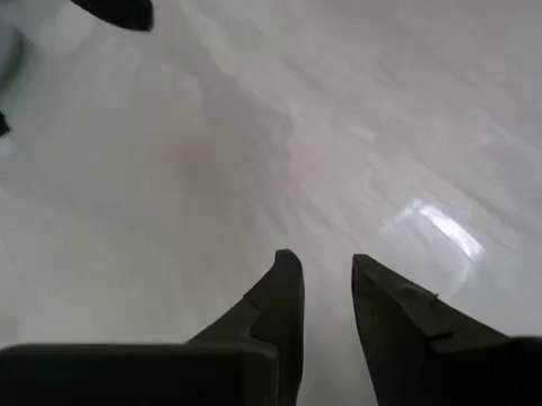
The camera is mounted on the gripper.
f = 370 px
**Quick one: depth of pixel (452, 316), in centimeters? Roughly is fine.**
7 centimeters

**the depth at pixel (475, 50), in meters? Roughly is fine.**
0.17 meters

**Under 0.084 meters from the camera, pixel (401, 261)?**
no

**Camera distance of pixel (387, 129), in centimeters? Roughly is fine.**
17 centimeters

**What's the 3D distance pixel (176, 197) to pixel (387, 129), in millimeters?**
113 millimeters

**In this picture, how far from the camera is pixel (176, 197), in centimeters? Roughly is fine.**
20 centimeters

